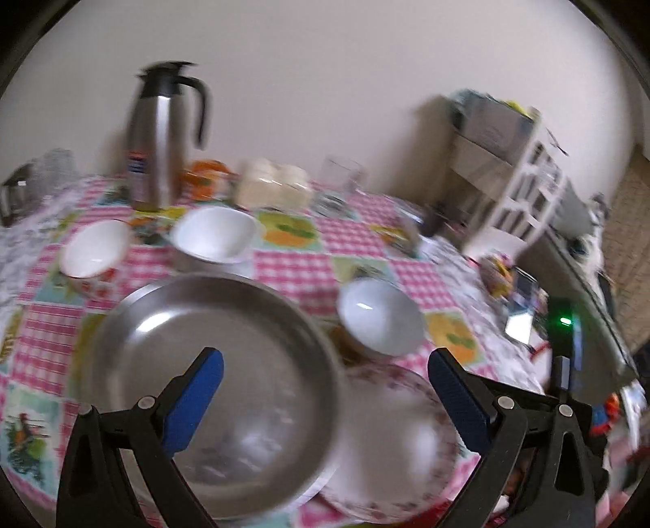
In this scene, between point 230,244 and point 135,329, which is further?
point 230,244

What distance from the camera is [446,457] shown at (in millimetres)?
210

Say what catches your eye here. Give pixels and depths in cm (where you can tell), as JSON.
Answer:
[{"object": "steel thermos", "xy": [163, 134], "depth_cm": 29.4}, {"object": "clear glass", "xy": [341, 179]}, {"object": "lidded plastic tub", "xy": [276, 187], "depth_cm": 42.7}, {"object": "white lattice shelf", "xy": [528, 191], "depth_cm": 50.7}, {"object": "floral-rimmed white plate", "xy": [398, 439], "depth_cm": 22.4}, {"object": "white bowl", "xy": [380, 317], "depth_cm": 33.0}]

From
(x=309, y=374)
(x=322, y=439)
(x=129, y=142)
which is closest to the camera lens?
(x=322, y=439)

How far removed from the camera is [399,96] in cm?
51.6

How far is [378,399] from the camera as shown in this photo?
9.94 inches

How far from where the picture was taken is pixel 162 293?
20.5 cm

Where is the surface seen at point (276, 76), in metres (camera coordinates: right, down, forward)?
(-0.108, -0.460, 0.421)

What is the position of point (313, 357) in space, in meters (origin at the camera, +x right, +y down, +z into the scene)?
(-0.009, 0.071, 0.219)

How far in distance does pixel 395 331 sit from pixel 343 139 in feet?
1.68

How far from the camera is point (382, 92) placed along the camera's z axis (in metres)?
0.50

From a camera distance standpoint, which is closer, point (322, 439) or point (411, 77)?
point (322, 439)

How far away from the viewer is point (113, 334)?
157 mm

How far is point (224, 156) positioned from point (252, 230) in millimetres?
343

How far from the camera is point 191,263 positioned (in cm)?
26.4

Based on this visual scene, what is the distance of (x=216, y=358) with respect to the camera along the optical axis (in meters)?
0.10

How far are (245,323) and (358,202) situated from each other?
0.47 metres

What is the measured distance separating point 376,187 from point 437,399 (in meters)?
0.63
